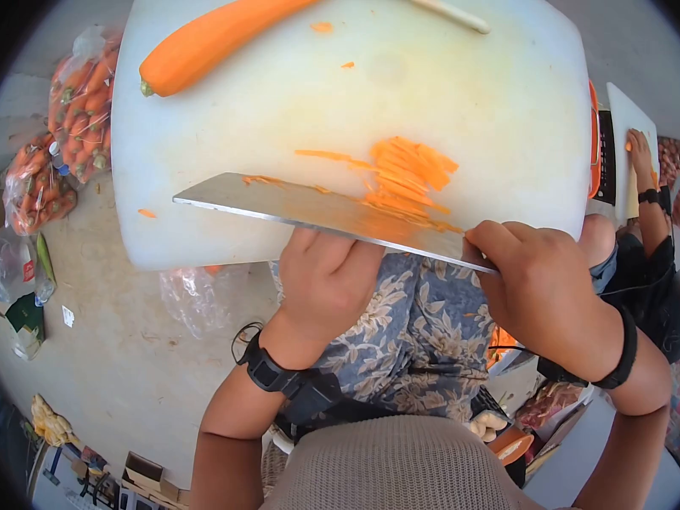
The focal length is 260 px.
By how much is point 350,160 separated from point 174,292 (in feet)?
1.393

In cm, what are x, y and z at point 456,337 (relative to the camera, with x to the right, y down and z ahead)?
(15.2, 10.6, 30.5)

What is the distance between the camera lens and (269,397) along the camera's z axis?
0.772 ft

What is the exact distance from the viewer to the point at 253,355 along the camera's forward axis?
0.732ft

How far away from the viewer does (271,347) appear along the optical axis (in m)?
0.221

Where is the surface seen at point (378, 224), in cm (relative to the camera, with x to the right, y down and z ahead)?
(2.5, -2.0, 16.9)

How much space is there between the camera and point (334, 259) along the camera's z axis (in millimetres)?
165

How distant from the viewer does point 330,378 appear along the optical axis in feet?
0.748

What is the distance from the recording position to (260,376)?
21.8 centimetres

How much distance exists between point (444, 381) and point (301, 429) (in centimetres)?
22.0

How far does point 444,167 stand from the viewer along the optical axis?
0.655ft

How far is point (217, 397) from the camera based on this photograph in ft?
0.792

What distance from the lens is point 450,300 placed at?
0.300 meters

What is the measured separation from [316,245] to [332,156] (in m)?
0.075

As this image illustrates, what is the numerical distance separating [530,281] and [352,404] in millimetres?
264

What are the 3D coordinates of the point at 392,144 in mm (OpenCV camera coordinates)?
(39, -86, 187)
